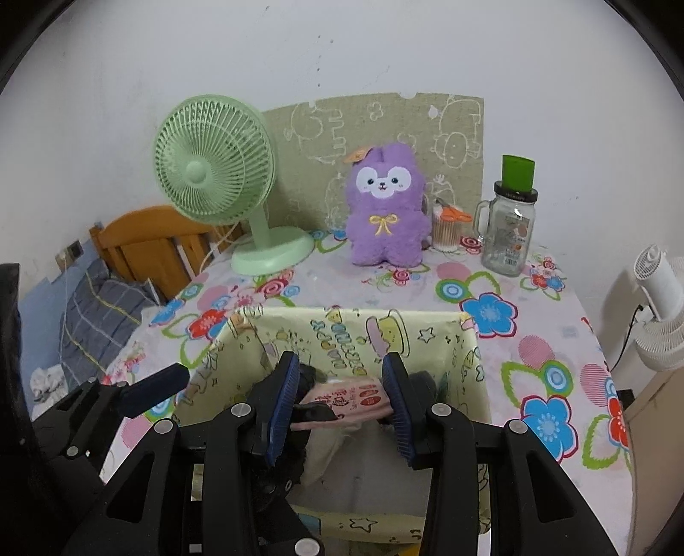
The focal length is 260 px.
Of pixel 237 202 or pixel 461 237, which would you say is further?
pixel 461 237

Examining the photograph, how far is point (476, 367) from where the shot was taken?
5.68 inches

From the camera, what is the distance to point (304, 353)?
0.229 meters

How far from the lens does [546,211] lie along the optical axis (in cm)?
39.7

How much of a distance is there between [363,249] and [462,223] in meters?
0.184

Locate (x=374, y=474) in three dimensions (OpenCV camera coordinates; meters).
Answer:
(0.028, 0.147, 0.176)

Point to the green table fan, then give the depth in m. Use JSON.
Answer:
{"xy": [214, 167], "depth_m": 0.302}

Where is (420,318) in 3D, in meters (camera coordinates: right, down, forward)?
(0.059, 0.019, 0.188)

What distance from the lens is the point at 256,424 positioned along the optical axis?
7.4cm

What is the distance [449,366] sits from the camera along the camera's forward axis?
193 millimetres

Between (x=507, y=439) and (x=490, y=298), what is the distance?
0.319 meters

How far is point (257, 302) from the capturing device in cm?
39.3

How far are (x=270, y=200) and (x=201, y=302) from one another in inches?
11.35

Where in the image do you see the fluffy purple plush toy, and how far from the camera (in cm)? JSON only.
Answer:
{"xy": [387, 212], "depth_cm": 38.9}

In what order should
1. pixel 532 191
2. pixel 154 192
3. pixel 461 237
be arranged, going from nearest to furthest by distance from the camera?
pixel 532 191 < pixel 461 237 < pixel 154 192

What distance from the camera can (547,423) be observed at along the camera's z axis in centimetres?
17.4

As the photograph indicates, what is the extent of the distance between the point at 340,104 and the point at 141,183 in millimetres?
674

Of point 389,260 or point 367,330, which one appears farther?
point 389,260

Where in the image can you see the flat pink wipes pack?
(355, 396)

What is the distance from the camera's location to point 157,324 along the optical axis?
37.8cm
